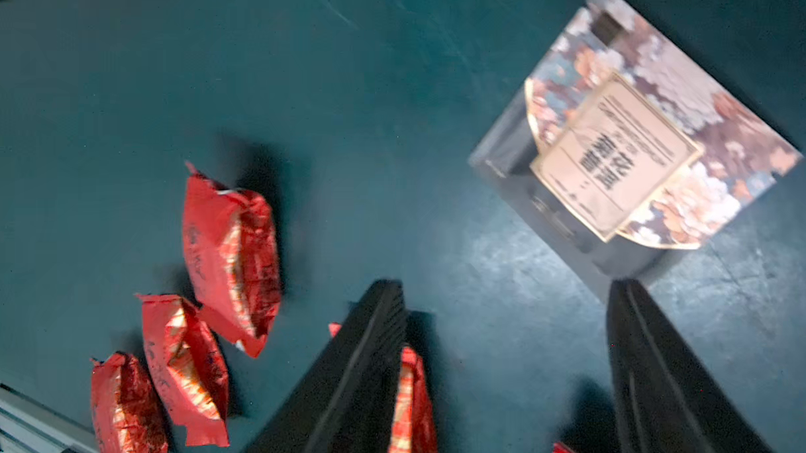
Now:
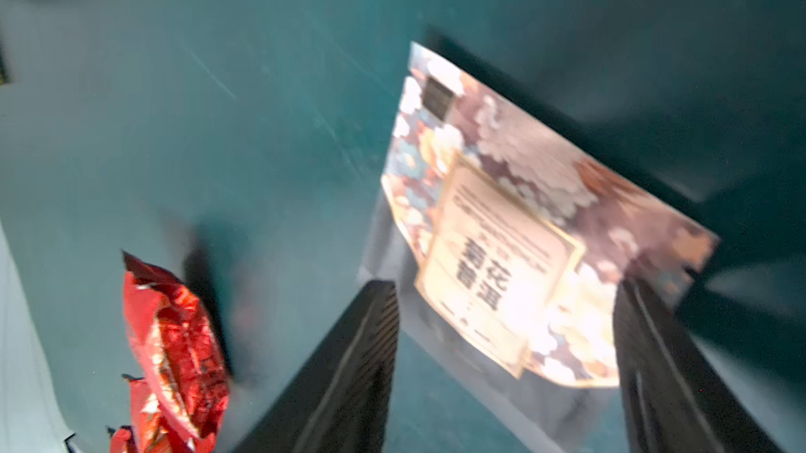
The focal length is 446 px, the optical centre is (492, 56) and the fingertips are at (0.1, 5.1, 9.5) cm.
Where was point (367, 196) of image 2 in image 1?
[490, 112]
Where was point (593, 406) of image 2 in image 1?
[666, 263]
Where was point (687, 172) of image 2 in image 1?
[790, 110]
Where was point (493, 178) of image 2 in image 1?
[641, 94]
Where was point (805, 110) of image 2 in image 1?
out of view
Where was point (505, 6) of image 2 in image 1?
out of view
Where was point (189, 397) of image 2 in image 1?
[251, 298]
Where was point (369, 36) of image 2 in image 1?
out of view
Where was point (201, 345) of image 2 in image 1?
[265, 253]
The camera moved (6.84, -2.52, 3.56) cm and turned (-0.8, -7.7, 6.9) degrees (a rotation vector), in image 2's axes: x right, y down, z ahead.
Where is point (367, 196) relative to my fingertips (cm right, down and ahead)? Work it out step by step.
Match in image 1: (490, 112)
Lens distortion: small
With the camera's turn undone = (490, 112) rotated by (0.8, 7.7, -6.9) degrees = (557, 102)
Disparity in x = 557 - 367 = 190 px
Pixels from centre = 557 - 492 = 65 px
Depth = (focal length × move right - pixels from centre × move ahead) / disparity = (446 × 6.84 - 65 × 3.56) / 190 = (3050.64 - 231.4) / 190 = 2819.24 / 190 = 14.8 cm
Right of the camera ≈ -4.2 cm
Down from the camera ≈ 4.4 cm
From the fingertips = (right, down, depth) - fingertips = (-4.2, 4.4, 14.8) - (0.1, 5.1, 9.5) = (-4.3, -0.7, 5.3) cm
Is that point where the fingertips would close? no
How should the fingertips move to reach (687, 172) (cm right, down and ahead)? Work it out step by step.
Match in image 1: (790, 110)
Lens distortion: small
With the camera's turn undone = (790, 110) rotated by (0.8, 7.7, -6.9) degrees = (890, 65)
Disparity in x = 890 - 687 = 203 px
Pixels from centre = 890 - 492 = 398 px
Depth = (focal length × move right - pixels from centre × move ahead) / disparity = (446 × 6.84 - 398 × 3.56) / 203 = (3050.64 - 1416.88) / 203 = 1633.76 / 203 = 8.0 cm
Right of the camera = (x - centre x) × depth / focal length = (687 - 492) × 8.0 / 446 = 3.5 cm
Down from the camera = (y - centre y) × depth / focal length = (172 - 56) × 8.0 / 446 = 2.1 cm
From the fingertips = (right, down, depth) - fingertips = (3.5, 2.1, 8.0) - (0.1, 5.1, 9.5) = (3.4, -3.0, -1.5) cm
Is that point where the fingertips would close? no
